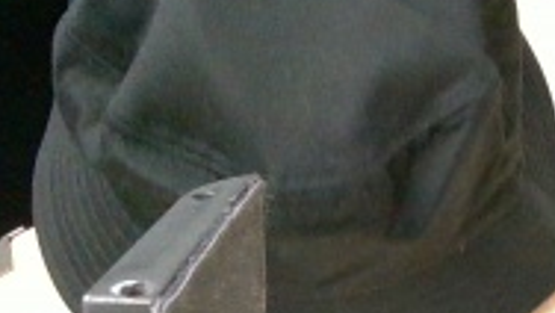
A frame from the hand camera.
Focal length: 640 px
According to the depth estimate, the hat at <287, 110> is 8.1 in from the camera.
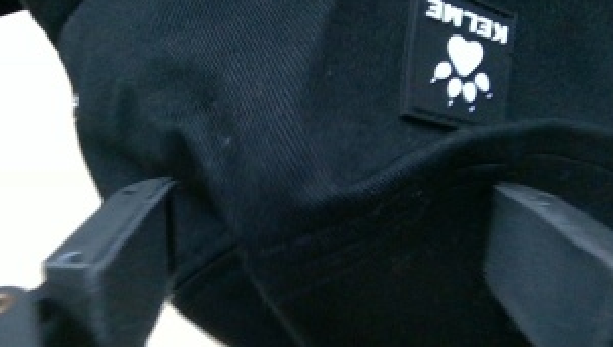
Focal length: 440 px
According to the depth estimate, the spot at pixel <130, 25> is 4.4 in from the camera.
